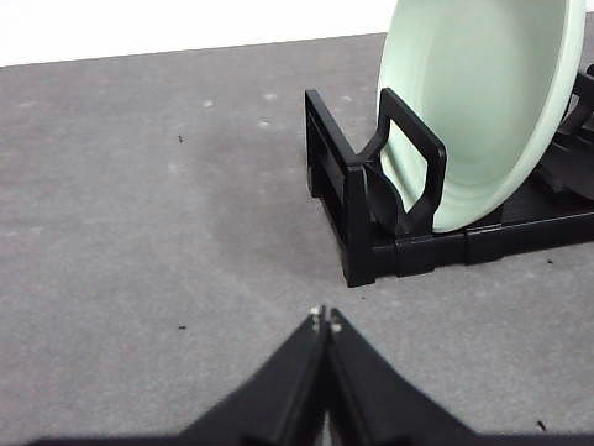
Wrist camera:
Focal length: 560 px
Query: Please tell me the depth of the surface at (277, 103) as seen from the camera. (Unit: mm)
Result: 559 mm
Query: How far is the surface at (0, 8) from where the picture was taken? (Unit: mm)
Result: 678 mm
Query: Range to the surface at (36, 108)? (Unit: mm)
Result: 580 mm
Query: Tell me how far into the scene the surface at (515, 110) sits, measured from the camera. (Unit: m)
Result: 0.296 m
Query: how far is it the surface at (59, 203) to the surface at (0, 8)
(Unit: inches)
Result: 15.6 in
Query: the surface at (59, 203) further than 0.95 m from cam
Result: No
